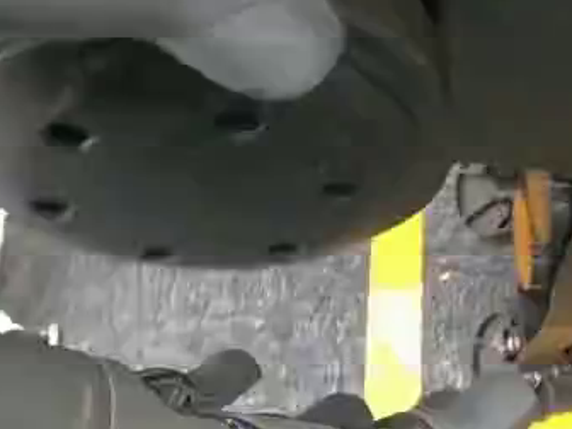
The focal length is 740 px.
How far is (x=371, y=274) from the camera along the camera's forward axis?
0.743m

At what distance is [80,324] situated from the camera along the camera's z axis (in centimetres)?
99.2

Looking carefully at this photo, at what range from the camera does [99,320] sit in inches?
38.15

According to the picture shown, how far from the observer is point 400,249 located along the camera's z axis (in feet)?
2.404

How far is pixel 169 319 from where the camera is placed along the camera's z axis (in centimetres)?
89.4

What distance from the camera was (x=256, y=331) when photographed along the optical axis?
0.808 metres

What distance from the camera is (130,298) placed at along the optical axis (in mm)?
952

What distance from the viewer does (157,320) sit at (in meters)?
0.906
